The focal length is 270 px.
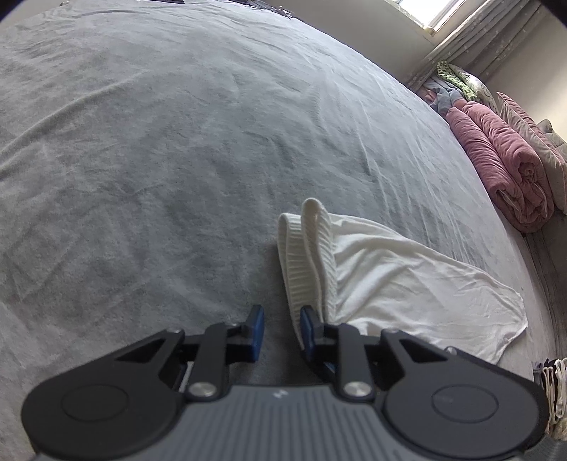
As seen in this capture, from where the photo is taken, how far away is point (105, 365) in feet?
0.202

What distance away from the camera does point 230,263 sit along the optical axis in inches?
6.75

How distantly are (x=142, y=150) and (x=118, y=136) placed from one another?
29 millimetres

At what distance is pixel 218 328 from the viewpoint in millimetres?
99

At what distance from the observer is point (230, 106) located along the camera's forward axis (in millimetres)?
260

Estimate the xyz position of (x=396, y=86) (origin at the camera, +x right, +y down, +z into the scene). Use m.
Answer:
(0.506, -0.705, 0.908)

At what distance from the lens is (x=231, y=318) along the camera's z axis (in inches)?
6.00

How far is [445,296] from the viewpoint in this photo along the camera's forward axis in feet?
0.907

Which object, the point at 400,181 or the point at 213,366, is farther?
the point at 400,181

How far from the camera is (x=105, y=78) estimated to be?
0.200m

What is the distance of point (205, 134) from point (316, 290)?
0.563 ft

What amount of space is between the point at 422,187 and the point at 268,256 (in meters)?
0.350

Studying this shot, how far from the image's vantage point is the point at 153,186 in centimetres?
17.2

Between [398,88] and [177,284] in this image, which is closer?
[177,284]

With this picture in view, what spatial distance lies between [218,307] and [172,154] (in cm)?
12.9

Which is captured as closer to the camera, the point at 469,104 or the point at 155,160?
the point at 155,160

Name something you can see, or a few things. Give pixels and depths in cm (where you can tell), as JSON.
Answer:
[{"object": "grey bed cover", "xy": [159, 159], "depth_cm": 18.5}, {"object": "ribbed waistband", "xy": [312, 255], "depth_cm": 16.5}, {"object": "rolled pink blanket", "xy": [503, 172]}, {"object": "white garment", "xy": [389, 277], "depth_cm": 23.1}]

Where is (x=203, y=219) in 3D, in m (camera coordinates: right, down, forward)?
(-0.053, -0.021, 0.179)
